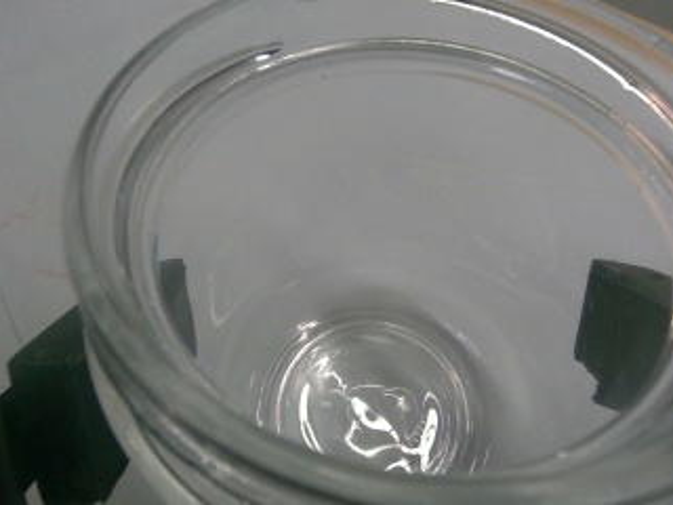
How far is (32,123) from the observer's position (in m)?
0.214

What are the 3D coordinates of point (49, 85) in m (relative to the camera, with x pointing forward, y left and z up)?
(0.230, 0.145, 0.084)

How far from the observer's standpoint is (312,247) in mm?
186

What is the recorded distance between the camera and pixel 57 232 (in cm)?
17.7

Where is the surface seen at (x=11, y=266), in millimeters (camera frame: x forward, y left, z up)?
(168, 119, -5)

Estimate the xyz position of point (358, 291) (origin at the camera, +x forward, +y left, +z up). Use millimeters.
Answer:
(173, -8, -15)

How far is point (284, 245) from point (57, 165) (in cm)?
10.6

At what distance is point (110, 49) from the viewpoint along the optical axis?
0.815 feet

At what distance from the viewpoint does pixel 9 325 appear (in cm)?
15.4

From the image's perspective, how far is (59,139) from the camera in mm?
207

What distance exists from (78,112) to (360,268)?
15.6 centimetres

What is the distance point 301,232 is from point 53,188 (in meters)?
0.105

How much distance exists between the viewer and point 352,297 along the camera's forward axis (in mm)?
171

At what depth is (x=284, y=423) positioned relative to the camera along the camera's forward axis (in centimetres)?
13.0

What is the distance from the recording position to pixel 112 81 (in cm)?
23.1
